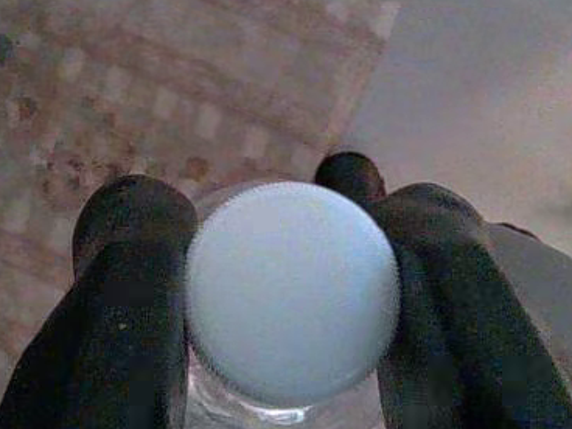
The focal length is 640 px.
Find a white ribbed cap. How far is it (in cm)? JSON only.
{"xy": [292, 268], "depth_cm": 7.9}
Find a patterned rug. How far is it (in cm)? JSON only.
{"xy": [188, 27], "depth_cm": 64.7}
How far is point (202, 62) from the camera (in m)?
0.65
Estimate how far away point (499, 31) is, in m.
0.62
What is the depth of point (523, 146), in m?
0.63
